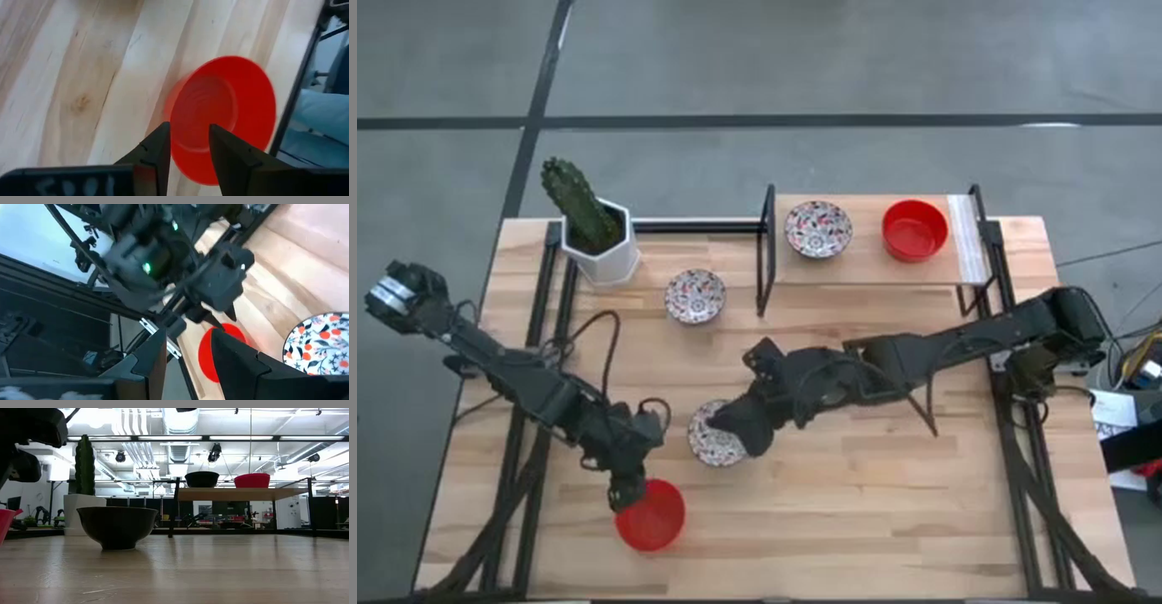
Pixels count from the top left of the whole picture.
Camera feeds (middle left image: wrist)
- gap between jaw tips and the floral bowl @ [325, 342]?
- 26 centimeters
